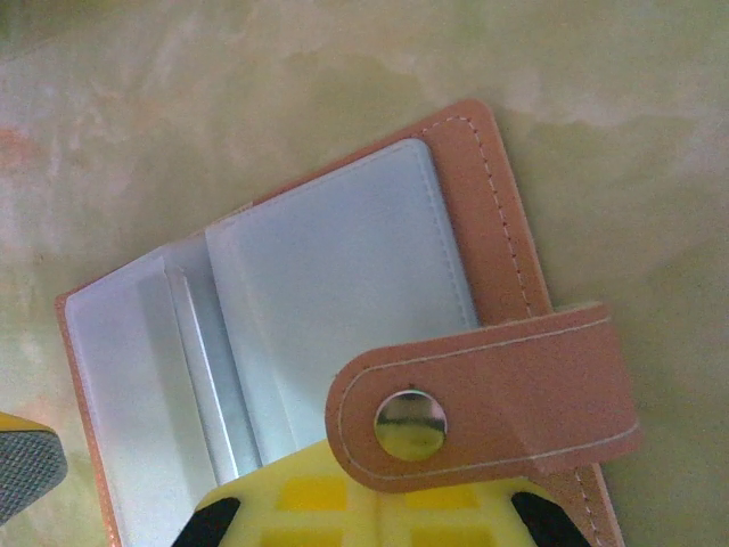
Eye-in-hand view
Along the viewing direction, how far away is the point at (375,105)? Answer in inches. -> 3.7 inches.
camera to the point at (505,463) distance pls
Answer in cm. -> 5.8 centimetres.
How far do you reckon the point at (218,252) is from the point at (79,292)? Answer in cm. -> 6.4 centimetres.
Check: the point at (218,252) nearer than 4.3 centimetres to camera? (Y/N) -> N.
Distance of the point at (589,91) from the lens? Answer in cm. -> 7.5 centimetres.
